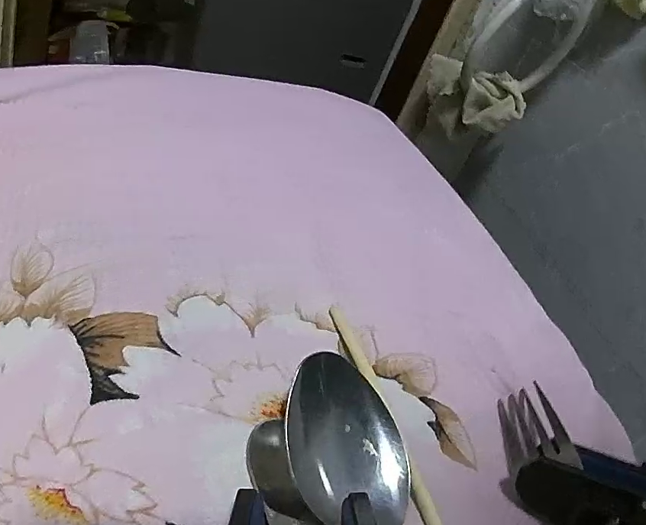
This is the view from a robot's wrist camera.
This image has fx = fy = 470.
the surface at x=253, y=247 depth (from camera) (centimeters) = 19.7
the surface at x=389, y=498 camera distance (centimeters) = 11.6
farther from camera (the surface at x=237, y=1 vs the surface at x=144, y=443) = surface at x=237, y=1
